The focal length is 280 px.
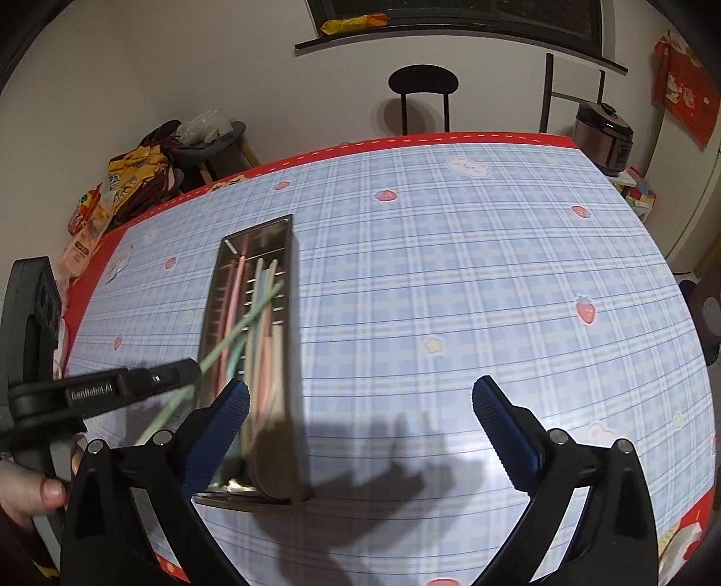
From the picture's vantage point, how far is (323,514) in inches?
6.46

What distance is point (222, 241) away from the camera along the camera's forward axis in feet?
0.97

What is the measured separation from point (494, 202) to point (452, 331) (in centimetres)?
18.6

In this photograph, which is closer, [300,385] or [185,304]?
[300,385]

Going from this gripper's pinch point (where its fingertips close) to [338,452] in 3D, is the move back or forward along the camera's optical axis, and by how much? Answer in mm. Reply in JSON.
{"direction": "forward", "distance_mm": 61}

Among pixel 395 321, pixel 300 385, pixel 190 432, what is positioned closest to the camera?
pixel 190 432

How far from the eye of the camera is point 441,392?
201mm

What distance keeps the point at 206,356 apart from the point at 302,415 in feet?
0.34

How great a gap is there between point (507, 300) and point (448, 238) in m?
0.09

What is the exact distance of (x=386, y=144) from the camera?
420 mm

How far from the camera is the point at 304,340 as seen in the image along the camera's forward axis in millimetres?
250

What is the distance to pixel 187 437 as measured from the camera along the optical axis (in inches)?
2.63

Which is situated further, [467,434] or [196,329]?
[196,329]

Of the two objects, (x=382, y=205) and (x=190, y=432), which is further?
(x=382, y=205)

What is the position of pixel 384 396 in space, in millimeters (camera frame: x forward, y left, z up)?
(209, -20, -76)

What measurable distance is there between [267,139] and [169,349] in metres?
1.11

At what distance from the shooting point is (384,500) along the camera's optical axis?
16.4 centimetres

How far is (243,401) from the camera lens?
10.3 cm

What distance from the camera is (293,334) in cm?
21.7

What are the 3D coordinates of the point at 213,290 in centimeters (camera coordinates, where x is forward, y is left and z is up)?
(25.7, 15.0, 1.0)

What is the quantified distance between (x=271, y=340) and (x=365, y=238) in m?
0.15

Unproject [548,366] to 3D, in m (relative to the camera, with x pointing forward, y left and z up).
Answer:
(0.188, -0.158, -0.055)

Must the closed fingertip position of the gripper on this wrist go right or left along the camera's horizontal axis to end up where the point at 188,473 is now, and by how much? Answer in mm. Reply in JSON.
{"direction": "left", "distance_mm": 51}

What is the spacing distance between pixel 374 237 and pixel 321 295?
89mm

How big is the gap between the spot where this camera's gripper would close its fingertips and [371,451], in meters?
0.10

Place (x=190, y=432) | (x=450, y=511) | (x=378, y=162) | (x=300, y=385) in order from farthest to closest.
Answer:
(x=378, y=162), (x=300, y=385), (x=450, y=511), (x=190, y=432)

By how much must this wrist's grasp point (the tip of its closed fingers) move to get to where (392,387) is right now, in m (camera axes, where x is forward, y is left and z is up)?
(0.083, -0.025, -0.033)
